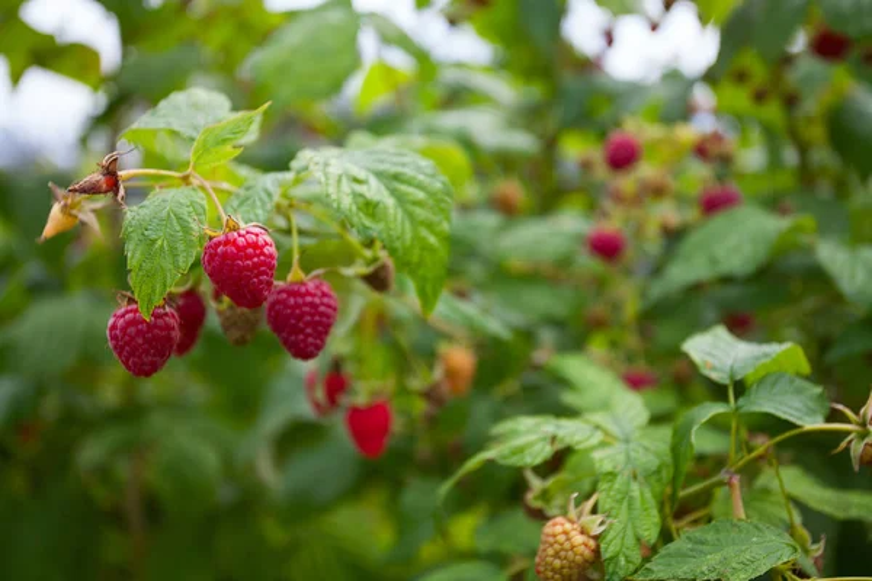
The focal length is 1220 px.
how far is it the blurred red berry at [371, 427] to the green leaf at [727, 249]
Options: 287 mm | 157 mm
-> 157 mm
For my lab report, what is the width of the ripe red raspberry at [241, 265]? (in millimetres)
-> 20 mm
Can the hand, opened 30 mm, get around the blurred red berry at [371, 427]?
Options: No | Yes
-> Yes
